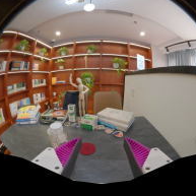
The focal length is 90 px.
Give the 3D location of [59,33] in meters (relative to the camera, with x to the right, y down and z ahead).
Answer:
(-1.069, -1.759, 1.740)

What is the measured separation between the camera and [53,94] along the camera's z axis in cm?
269.4

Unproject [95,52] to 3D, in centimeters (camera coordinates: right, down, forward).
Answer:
(-7.3, -135.7, 238.4)

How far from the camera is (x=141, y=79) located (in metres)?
0.803

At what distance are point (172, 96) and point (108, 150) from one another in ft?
1.490

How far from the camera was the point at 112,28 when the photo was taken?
1618 mm

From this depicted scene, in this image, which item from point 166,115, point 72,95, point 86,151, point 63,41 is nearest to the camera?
point 86,151

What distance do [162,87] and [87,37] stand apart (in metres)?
2.487

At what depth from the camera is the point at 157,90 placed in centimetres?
52.5

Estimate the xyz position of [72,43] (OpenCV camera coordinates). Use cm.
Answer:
(-76.5, -163.2, 217.9)

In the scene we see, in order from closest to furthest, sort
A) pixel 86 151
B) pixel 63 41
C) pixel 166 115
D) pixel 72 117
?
pixel 86 151
pixel 166 115
pixel 72 117
pixel 63 41

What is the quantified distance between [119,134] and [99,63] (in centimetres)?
233.2

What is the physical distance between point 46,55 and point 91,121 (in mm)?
2486

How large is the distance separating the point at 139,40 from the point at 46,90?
3310mm

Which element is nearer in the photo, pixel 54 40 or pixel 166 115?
pixel 166 115

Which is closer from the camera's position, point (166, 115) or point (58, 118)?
point (166, 115)

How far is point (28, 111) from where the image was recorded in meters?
0.590

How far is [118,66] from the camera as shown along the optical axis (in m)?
2.319

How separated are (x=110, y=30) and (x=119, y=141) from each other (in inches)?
94.06

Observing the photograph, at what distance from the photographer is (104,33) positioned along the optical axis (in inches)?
74.66

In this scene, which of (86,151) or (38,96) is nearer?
(86,151)

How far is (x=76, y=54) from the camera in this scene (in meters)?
2.249

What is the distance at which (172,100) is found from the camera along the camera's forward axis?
1.204 ft
